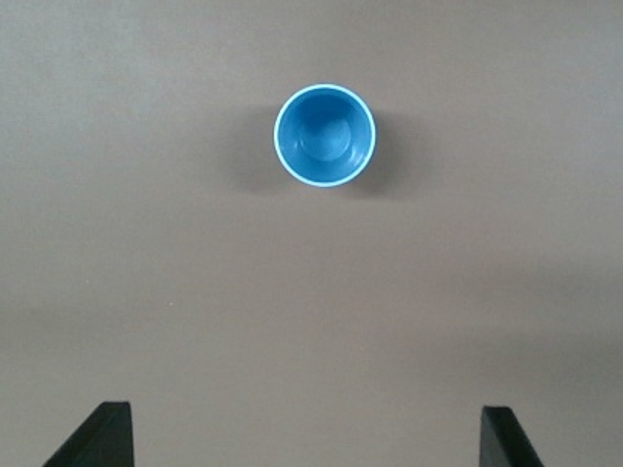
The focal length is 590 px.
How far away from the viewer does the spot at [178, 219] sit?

Roughly 57.4 centimeters from the viewpoint.

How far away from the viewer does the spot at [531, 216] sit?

Roughly 55.2 centimeters from the viewpoint.

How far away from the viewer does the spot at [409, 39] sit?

Roughly 53.3 centimeters from the viewpoint.

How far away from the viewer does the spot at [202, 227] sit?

Roughly 57.4 centimeters from the viewpoint.

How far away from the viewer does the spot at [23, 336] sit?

Roughly 60.3 centimeters from the viewpoint.

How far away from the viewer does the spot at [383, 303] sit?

Roughly 57.5 centimeters from the viewpoint.

